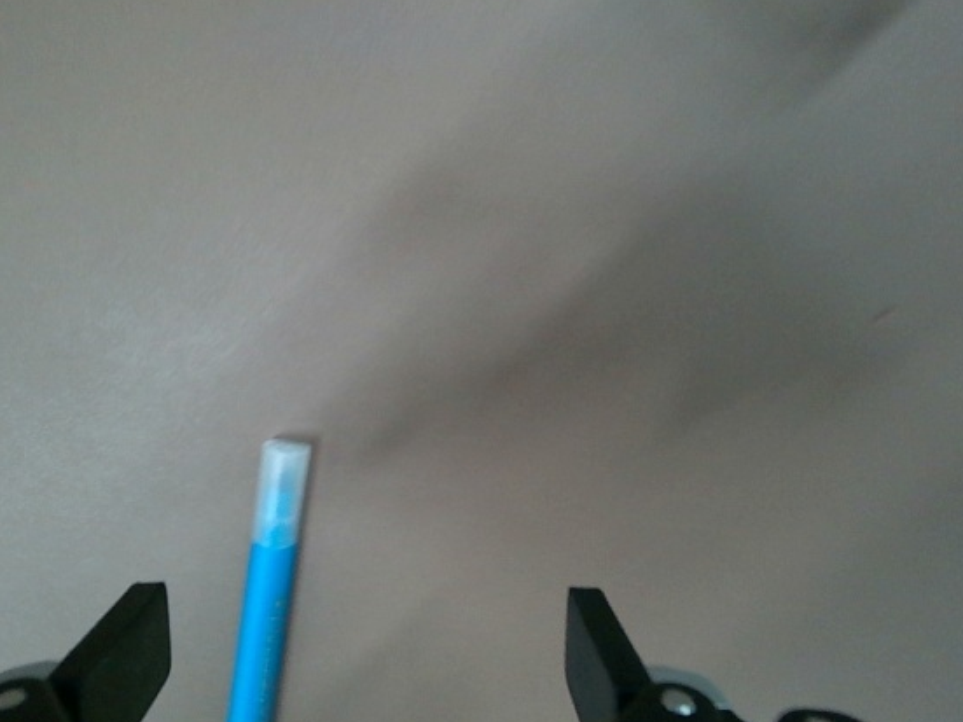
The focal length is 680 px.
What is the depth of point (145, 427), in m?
0.241
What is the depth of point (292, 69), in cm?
22.1
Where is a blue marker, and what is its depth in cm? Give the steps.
Position in the image: (264, 644)
Edges: (242, 604), (291, 610)
Apparent size = sqrt((291 - 242)**2 + (610 - 604)**2) = 49 px
Real size ~ 1.8 cm
Distance from the camera = focal length * real size / apparent size = 680 * 1.8 / 49 = 25.0 cm
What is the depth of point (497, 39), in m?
0.220
